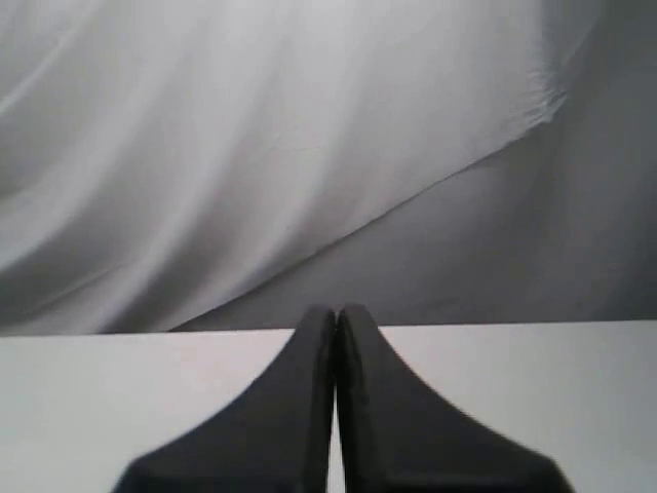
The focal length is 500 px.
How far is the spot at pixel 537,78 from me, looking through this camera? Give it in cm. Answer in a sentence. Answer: From the lens, the spot at pixel 537,78 is about 78.4cm away.
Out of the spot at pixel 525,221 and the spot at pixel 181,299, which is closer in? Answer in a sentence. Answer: Between the spot at pixel 525,221 and the spot at pixel 181,299, the one that comes first in depth is the spot at pixel 525,221.
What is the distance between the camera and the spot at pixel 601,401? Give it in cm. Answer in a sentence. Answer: The range from the camera to the spot at pixel 601,401 is 52.0cm.
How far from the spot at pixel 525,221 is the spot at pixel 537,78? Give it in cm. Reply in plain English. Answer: Straight-line distance, the spot at pixel 537,78 to the spot at pixel 525,221: 23.4cm.
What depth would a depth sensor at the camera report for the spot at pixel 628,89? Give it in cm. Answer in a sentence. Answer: From the lens, the spot at pixel 628,89 is about 75.7cm away.
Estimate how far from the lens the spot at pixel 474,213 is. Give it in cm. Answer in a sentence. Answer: The spot at pixel 474,213 lies at roughly 88.2cm from the camera.
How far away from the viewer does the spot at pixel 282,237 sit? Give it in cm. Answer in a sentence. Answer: In camera coordinates, the spot at pixel 282,237 has a depth of 97.1cm.
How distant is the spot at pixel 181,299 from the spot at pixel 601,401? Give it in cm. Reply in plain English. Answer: Straight-line distance, the spot at pixel 601,401 to the spot at pixel 181,299: 79.8cm.
